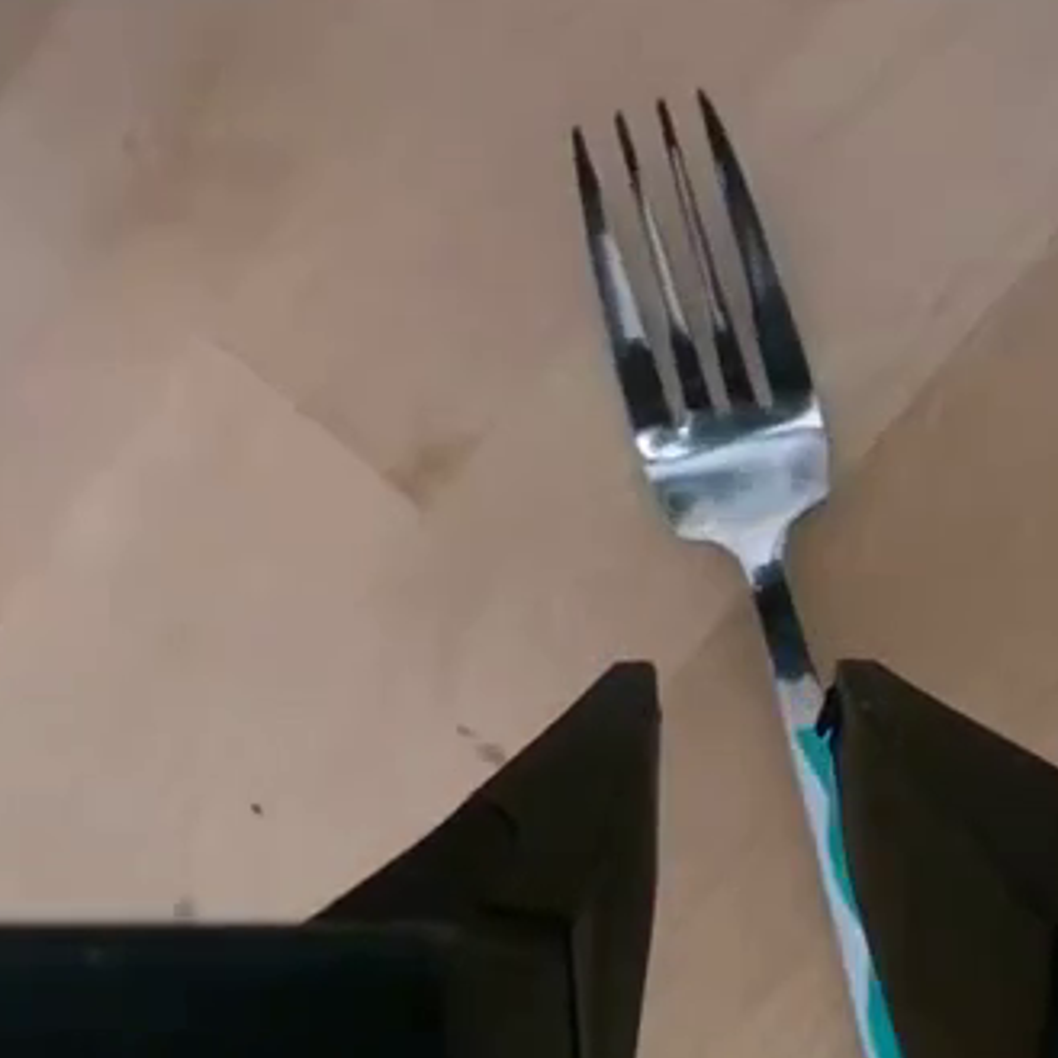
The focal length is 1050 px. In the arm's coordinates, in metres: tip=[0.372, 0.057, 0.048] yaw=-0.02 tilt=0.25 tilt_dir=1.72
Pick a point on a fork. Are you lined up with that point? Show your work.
Fork: pixel (702, 336)
Where the gripper would land: (726, 631)
Error right in the image ~ -0.003 m
Error up in the image ~ 0.045 m
Image right, in the arm's axes = (cos(yaw), sin(yaw)) = (cos(-0.02), sin(-0.02)) = (1.000, -0.020)
Image up, in the arm's axes = (-sin(yaw), cos(yaw)) = (0.020, 1.000)
Move = error right * image right + error up * image up = -0.003 * (1.000, -0.020) + 0.045 * (0.020, 1.000) = (-0.002, 0.045) m
New position = tip + move = (0.372, 0.057) + (-0.002, 0.045) = (0.370, 0.102) m
Length of the move = sqrt((-0.002)**2 + 0.045**2) = 0.045 m
Lined up (within 0.02 m)? 0.045 >= 0.02, so no
